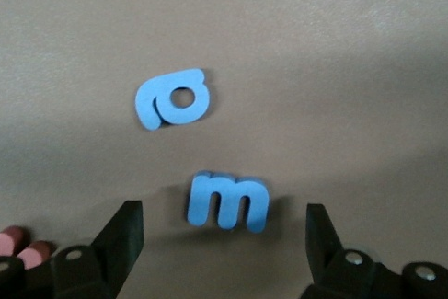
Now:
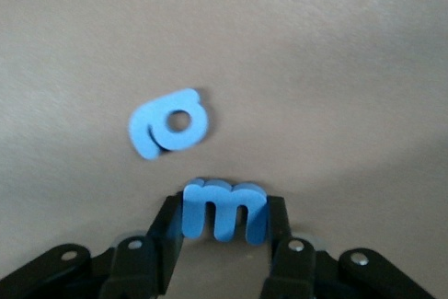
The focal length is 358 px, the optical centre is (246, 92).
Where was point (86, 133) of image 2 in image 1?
[91, 99]
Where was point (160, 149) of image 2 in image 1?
[162, 121]
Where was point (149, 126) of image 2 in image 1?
[154, 99]
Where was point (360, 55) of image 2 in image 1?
[355, 58]
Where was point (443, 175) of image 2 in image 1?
[415, 175]
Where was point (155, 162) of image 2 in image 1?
[157, 133]
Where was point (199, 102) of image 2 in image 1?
[204, 82]
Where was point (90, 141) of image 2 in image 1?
[95, 107]
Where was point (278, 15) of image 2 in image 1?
[286, 11]
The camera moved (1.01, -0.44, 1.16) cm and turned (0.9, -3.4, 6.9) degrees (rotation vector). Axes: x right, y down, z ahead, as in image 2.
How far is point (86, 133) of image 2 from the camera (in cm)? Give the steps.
Same point in image 1: (91, 99)
Lens distortion: small
Corrected for the turn = (91, 99) rotated by (-0.9, 3.4, -6.9) degrees = (118, 121)
Shift in x = 118 - 86 = 32 px
Pixels from centre = 118 - 246 = -128 px
Depth = (focal length * move right - pixels from centre * move ahead) / shift = (358 * 1.01 - (-128) * 1.16) / 32 = (361.58 - (-148.48)) / 32 = 510.06 / 32 = 15.9 cm
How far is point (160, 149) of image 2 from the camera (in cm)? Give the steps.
Same point in image 1: (162, 121)
Lens distortion: small
Corrected for the turn = (162, 121) rotated by (-0.9, 3.4, -6.9) degrees = (188, 135)
Shift in x = 188 - 160 = 28 px
Pixels from centre = 188 - 246 = -58 px
Depth = (focal length * move right - pixels from centre * move ahead) / shift = (358 * 1.01 - (-58) * 1.16) / 28 = (361.58 - (-67.28)) / 28 = 428.86 / 28 = 15.3 cm
